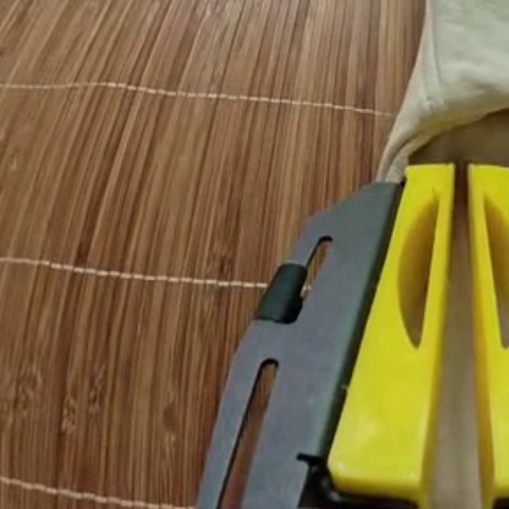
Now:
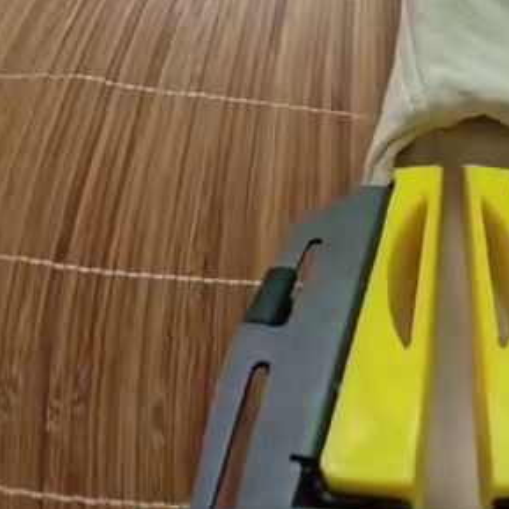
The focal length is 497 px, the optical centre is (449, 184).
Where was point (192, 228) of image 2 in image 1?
[209, 229]
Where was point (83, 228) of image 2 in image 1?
[103, 231]
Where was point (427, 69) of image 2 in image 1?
[445, 64]
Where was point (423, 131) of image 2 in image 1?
[441, 128]
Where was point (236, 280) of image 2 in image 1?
[252, 283]
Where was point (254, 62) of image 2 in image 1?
[276, 61]
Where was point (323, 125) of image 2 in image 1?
[345, 122]
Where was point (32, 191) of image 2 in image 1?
[56, 196]
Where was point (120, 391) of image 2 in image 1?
[133, 392]
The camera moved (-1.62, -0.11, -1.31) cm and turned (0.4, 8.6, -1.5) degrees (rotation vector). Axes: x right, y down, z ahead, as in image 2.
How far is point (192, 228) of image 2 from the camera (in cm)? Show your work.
In image 1: (209, 229)
Lens distortion: too large to triangulate
Estimated depth: about 15.1 cm
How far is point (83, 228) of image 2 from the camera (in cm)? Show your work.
In image 1: (103, 231)
Lens distortion: too large to triangulate
Estimated depth: about 13.5 cm
